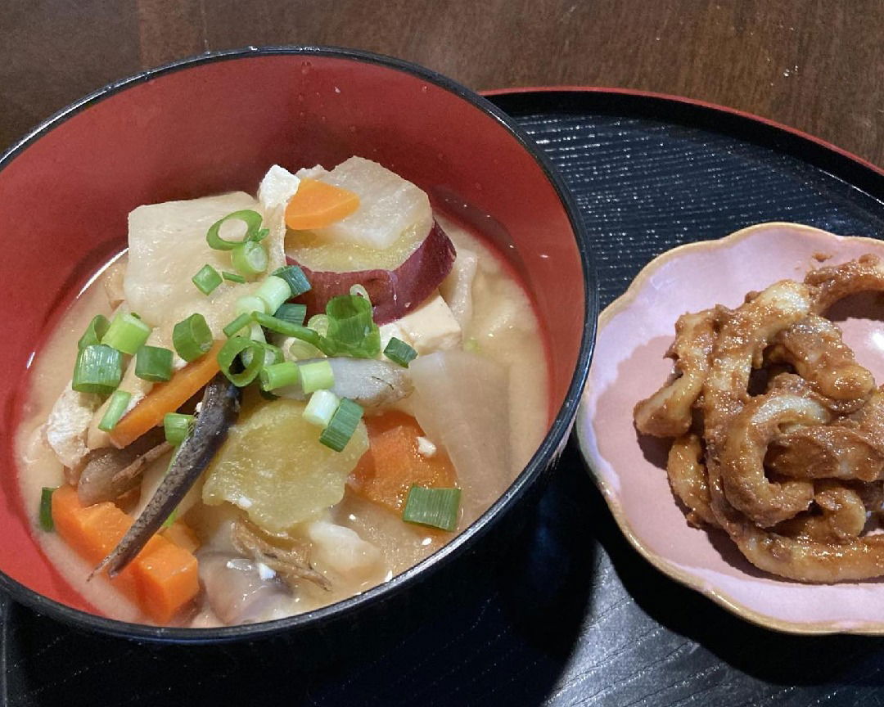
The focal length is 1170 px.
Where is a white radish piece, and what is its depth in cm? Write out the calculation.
Location: (466, 421)
Edges: (445, 352), (489, 504)
Span in the image = √((489 - 445)² + (504 - 352)²) = 158 px
Real span ≈ 3.4 cm
Depth = focal length · real span / span in the image = 1170 · 3.4 / 158 = 25.2 cm
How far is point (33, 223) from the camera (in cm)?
28.4
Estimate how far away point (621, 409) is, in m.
0.305
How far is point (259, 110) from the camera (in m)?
0.300
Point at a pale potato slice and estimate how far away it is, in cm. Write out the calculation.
Location: (280, 466)
Edges: (206, 478), (362, 455)
Span in the image = √((362 - 206)² + (478 - 455)²) = 158 px
Real span ≈ 3.2 cm
Depth = focal length · real span / span in the image = 1170 · 3.2 / 158 = 23.7 cm
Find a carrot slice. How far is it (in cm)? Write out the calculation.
Location: (146, 571)
Edges: (52, 497), (188, 601)
Span in the image = √((188 - 52)² + (601 - 497)²) = 171 px
Real span ≈ 3.6 cm
Depth = focal length · real span / span in the image = 1170 · 3.6 / 171 = 24.6 cm
